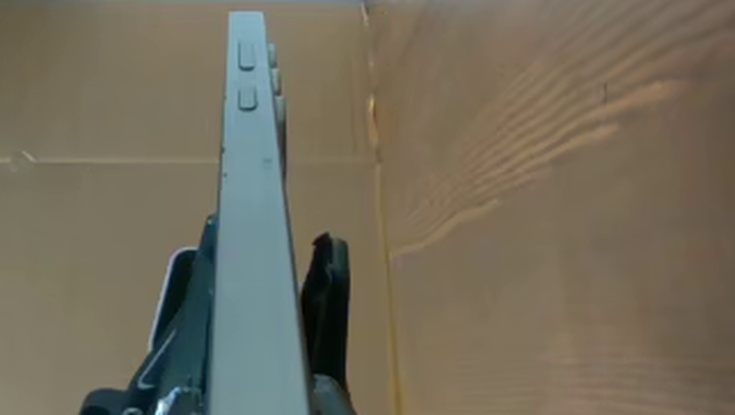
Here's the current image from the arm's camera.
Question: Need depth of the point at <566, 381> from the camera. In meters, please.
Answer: 0.509

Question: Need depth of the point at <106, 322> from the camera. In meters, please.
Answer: 0.784

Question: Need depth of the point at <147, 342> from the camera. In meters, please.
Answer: 0.790

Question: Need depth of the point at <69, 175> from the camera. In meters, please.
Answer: 0.819

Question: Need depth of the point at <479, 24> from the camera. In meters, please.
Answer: 0.634

